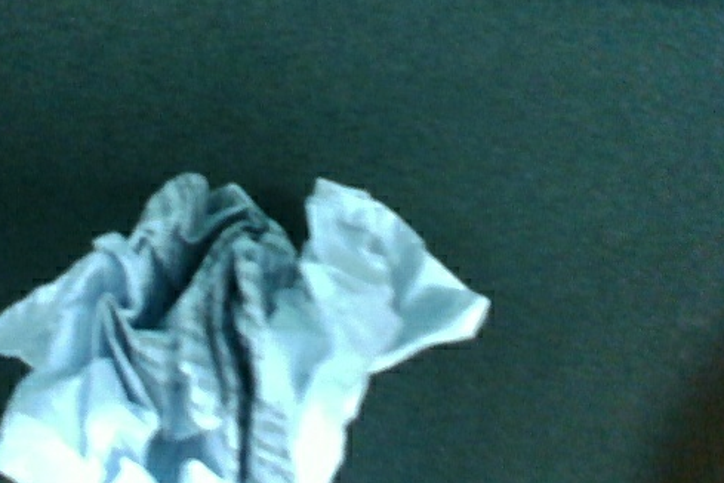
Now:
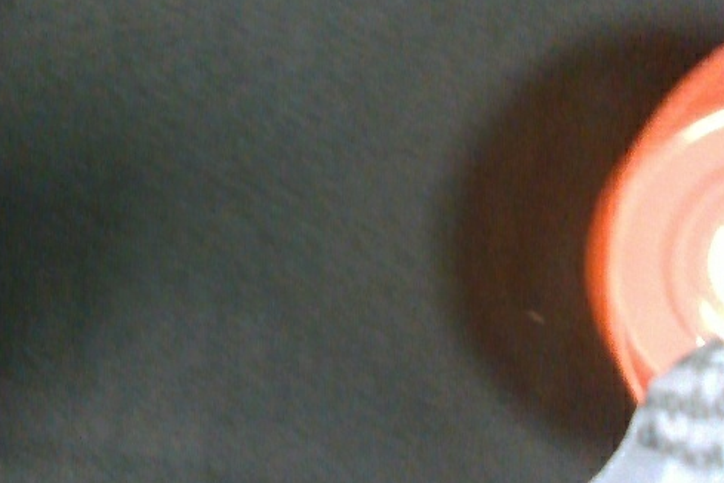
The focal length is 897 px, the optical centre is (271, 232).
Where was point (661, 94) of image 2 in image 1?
out of view
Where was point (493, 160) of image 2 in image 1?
[695, 460]
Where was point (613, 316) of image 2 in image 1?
out of view
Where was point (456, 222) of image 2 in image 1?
out of view
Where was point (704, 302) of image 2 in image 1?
out of view
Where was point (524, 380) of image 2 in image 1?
out of view
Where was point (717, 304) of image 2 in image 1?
out of view
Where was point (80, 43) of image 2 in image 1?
hidden
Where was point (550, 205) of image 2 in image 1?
out of view
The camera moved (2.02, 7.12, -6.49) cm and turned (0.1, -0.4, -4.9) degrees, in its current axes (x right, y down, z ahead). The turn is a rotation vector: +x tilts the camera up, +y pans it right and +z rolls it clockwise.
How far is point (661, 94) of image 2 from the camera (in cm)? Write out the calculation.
In image 1: out of view, so can't triangulate
Depth ≈ 24.1 cm
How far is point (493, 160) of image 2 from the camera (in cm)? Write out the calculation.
In image 1: (695, 460)
Lens distortion: small
Without the rotation = (695, 460) rotated by (-0.1, 0.4, 4.9) degrees = (682, 498)
Shift in y = 498 - 160 = 338 px
Pixels from centre = 498 - 232 = 266 px
Depth = (focal length · move down - pixels from centre · move ahead) / shift = (897 · 7.12 - 266 · (-6.49)) / 338 = (6386.64 - (-1726.34)) / 338 = 8112.98 / 338 = 24.0 cm
